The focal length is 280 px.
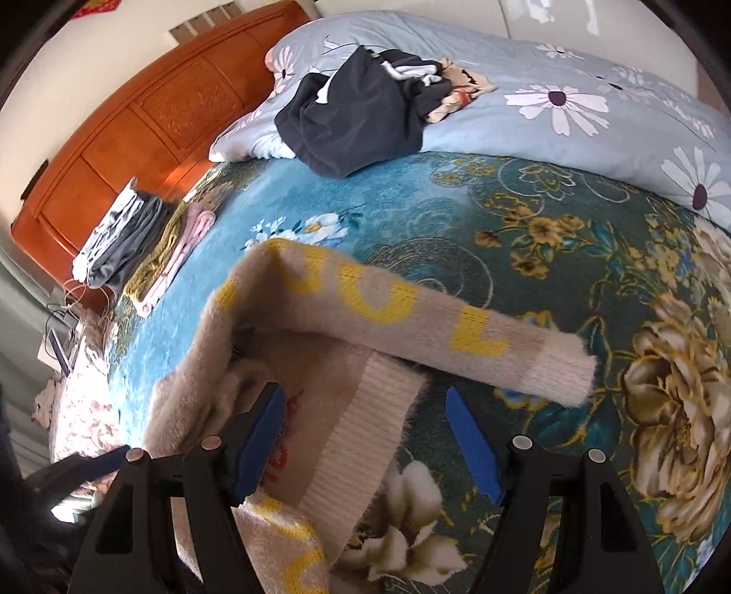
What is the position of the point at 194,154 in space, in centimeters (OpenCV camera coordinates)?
(-68.7, -64.5, 84.4)

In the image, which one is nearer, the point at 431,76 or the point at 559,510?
the point at 559,510

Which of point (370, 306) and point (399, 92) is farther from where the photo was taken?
point (399, 92)

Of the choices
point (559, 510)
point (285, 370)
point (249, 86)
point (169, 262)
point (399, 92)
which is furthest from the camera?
point (249, 86)

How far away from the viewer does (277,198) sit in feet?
1.666

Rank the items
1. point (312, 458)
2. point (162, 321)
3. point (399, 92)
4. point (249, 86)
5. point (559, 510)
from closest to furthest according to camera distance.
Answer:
point (559, 510) < point (312, 458) < point (399, 92) < point (162, 321) < point (249, 86)

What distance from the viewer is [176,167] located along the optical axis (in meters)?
0.807

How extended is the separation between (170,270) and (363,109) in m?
0.533

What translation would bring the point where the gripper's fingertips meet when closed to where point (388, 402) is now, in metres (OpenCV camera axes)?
(0.018, 0.033, 0.084)

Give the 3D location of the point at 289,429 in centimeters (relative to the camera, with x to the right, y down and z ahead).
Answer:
(-6.6, 10.1, 22.5)

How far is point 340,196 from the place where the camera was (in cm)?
41.8

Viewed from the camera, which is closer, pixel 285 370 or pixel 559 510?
pixel 559 510

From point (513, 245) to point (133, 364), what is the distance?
706mm

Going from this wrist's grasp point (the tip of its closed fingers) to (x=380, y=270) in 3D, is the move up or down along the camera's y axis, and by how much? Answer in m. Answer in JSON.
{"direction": "up", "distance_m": 0.064}

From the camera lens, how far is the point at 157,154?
720 mm

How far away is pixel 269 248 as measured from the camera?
0.607ft

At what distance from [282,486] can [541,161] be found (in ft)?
1.580

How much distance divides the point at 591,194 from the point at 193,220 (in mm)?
755

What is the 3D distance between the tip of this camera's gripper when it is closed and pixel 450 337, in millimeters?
67

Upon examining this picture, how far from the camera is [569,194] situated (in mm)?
248

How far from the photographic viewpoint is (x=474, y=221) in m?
0.288

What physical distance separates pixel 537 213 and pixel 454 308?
8.14 inches

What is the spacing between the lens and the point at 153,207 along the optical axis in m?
0.452

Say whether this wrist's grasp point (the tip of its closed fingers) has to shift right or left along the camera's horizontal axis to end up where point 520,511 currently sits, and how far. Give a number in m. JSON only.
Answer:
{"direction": "right", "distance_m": 0.036}

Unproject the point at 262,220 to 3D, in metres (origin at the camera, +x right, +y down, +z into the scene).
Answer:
(-0.196, -0.179, 0.489)

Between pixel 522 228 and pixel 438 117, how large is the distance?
250 millimetres

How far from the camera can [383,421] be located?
20.8cm
